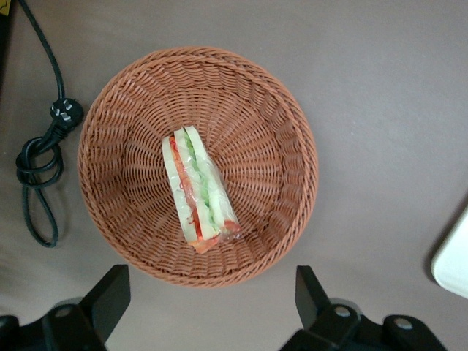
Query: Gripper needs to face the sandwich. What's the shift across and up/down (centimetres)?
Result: Left 2.9 cm, up 1.7 cm.
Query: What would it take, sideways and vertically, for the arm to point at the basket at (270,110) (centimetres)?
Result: Right 5.4 cm, up 10.4 cm.
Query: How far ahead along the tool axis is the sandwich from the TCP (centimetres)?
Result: About 14.3 cm.
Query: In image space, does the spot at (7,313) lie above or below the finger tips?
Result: Below.
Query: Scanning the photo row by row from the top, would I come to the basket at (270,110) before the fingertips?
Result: Yes.
